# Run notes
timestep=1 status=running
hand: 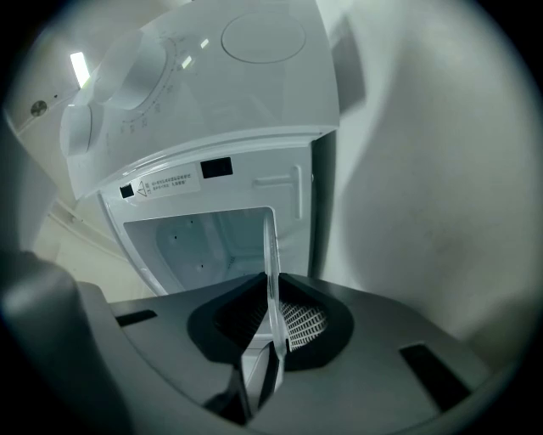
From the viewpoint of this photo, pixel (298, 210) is 0.095 meters away.
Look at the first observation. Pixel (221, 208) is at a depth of 0.094 meters.
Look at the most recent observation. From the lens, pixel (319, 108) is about 0.042 meters away.
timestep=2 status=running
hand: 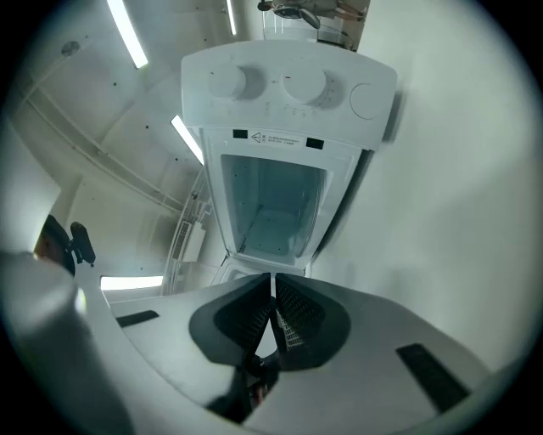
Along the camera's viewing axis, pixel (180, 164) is 2.814 meters out.
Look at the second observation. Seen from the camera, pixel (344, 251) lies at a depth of 0.195 meters.
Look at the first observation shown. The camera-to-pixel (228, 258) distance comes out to 0.431 meters.
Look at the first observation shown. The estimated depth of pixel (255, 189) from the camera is 0.088 meters.
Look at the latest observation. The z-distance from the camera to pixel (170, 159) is 2.522 meters.
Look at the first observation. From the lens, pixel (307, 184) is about 0.087 meters away.
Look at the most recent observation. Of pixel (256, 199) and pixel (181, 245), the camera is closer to pixel (256, 199).
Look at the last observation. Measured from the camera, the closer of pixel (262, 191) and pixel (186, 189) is pixel (262, 191).
